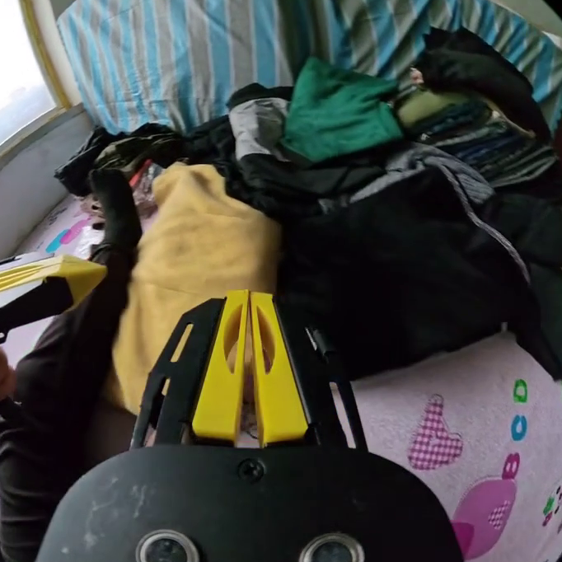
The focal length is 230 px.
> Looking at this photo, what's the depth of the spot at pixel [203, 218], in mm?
Its depth is about 468mm.
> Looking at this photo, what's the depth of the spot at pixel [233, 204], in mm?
Its depth is about 488mm.
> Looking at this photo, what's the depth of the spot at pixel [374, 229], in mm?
Its depth is about 399mm.
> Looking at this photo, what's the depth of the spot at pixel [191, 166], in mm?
Its depth is about 620mm.
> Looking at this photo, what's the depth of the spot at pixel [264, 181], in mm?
Its depth is about 556mm.
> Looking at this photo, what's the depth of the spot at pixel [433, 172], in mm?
Its depth is about 371mm.
